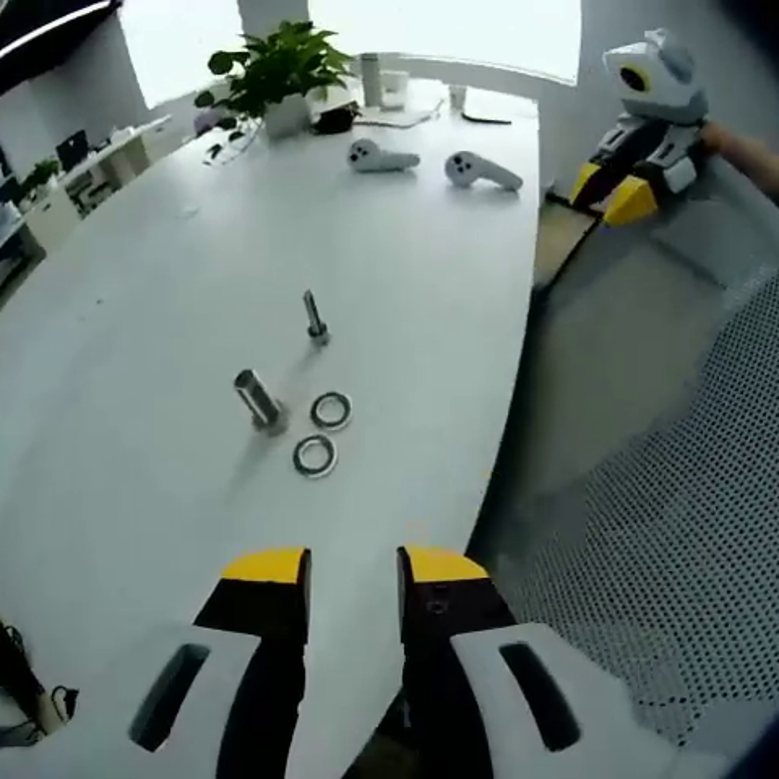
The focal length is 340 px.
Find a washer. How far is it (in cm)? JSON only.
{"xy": [317, 442], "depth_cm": 27.5}
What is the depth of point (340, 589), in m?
0.216
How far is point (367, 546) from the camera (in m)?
0.230
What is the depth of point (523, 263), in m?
0.359
